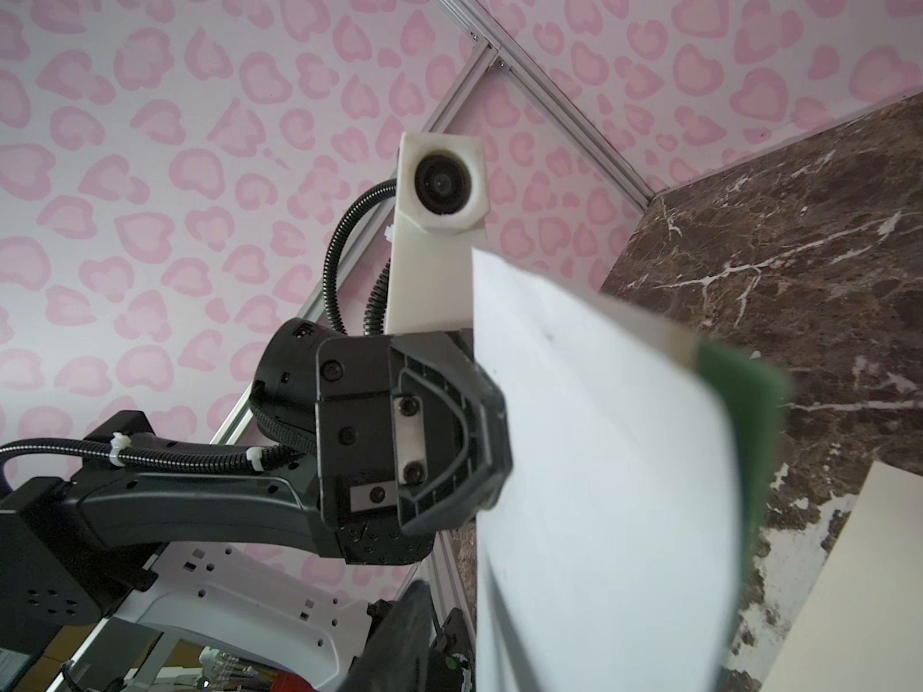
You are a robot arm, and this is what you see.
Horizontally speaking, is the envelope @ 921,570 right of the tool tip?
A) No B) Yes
B) Yes
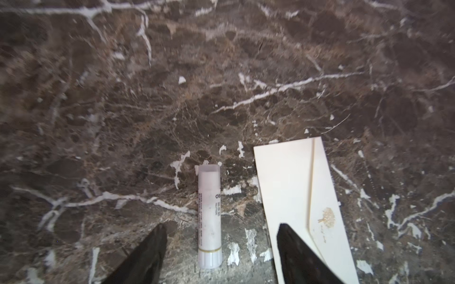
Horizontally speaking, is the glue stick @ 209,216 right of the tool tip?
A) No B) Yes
A) No
